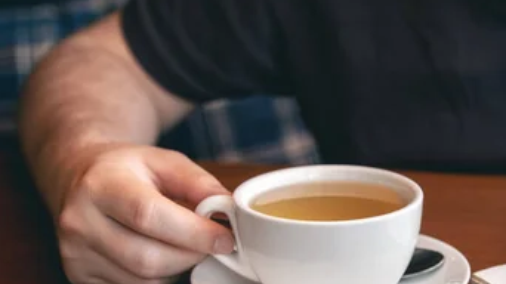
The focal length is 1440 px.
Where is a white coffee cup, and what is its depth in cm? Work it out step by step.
Location: (320, 247)
Edge pixels: (198, 212), (415, 247)
Span in the image = √((415 − 198)² + (247 − 212)²) = 220 px
Real span ≈ 11.5 cm
Distance = focal length × real span ÷ span in the image = 1440 × 11.5 ÷ 220 = 75.3 cm
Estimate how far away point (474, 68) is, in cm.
110.9
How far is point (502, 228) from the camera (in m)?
0.933
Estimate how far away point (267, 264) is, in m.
0.757
